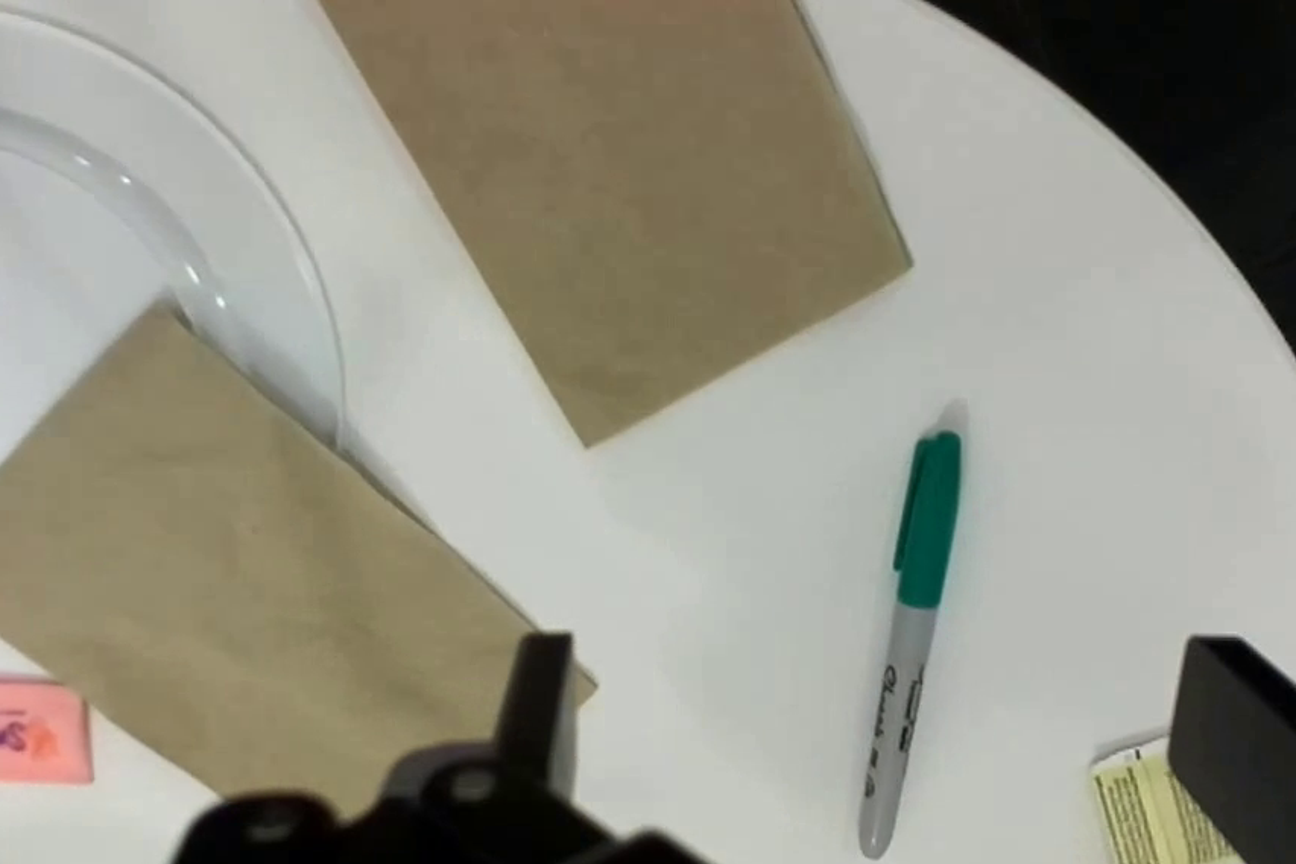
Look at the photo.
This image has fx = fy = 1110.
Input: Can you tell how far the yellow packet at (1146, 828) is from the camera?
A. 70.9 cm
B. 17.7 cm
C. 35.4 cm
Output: C
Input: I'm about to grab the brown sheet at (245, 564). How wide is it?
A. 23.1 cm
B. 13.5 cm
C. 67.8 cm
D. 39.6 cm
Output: B
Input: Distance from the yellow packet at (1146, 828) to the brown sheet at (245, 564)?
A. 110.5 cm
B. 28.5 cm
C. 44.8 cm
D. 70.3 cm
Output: B
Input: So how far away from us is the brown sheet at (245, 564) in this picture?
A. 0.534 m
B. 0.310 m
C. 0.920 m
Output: B
